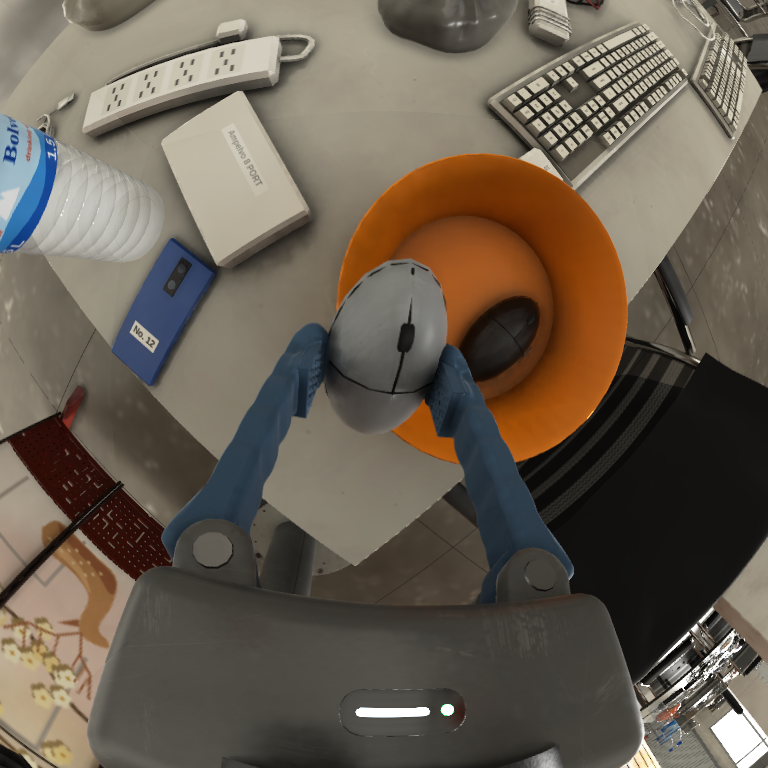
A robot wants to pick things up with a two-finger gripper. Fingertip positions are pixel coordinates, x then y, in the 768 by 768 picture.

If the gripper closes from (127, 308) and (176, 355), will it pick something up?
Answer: Yes

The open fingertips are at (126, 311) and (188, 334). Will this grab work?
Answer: Yes

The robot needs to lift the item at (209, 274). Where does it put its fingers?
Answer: [[131, 301], [185, 339]]

